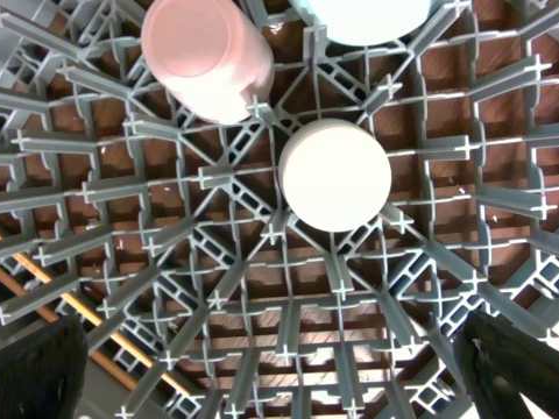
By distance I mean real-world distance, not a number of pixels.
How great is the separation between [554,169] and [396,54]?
0.489 ft

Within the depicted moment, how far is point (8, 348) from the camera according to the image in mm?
73

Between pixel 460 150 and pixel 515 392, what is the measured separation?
19.7 cm

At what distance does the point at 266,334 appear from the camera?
1.069 feet

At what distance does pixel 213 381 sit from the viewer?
0.328 meters

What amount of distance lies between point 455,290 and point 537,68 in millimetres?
169

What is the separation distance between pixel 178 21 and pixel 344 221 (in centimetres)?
13.3

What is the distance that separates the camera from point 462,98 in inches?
11.34

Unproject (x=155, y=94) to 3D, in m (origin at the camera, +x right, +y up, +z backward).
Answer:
(-0.101, 0.093, -0.303)

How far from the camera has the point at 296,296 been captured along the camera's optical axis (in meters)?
0.320

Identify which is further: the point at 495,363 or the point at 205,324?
the point at 205,324

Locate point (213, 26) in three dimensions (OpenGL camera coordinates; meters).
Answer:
(-0.034, 0.093, -0.190)

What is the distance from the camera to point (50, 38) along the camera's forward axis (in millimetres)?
258

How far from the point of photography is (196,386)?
13.08 inches

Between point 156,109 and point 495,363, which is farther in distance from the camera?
point 156,109

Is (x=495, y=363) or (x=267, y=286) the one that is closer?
(x=495, y=363)

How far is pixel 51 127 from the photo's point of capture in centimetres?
31.4
